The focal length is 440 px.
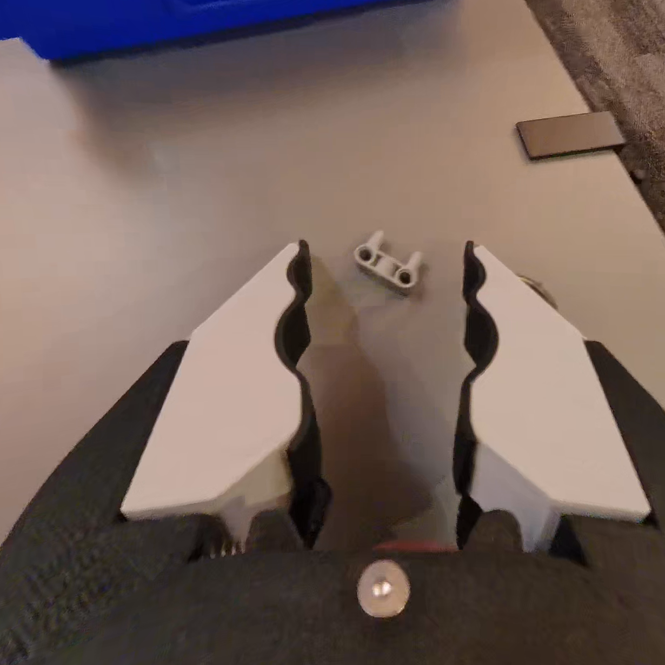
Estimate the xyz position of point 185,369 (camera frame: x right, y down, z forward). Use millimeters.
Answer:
(-28, 6, 89)

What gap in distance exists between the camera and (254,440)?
0.07 meters

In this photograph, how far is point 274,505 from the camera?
0.07m

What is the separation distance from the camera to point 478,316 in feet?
0.33

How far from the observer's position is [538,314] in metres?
0.10

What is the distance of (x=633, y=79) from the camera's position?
1002 millimetres

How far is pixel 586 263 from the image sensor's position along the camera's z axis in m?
0.16

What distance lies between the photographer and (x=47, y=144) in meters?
0.17

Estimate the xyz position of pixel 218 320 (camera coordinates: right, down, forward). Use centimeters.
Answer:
(-2.5, -0.4, 10.1)

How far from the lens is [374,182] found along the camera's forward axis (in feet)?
0.54

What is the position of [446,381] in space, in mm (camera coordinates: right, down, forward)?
(39, 16, 147)

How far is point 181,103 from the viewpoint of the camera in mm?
173
